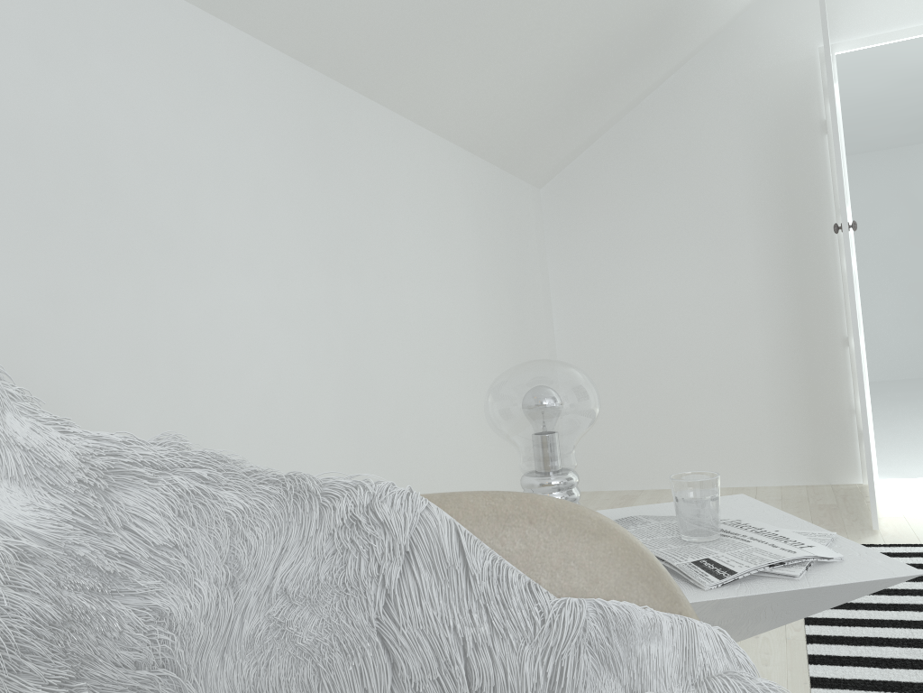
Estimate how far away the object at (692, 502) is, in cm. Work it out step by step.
Edge pixels: (695, 471), (695, 542)
Real size ≈ 9.7 cm
Apparent size = 542 - 471 = 71 px
Focal length ≈ 800 px
Distance = focal length * real size / apparent size = 800 * 9.7 / 71 = 109.3 cm
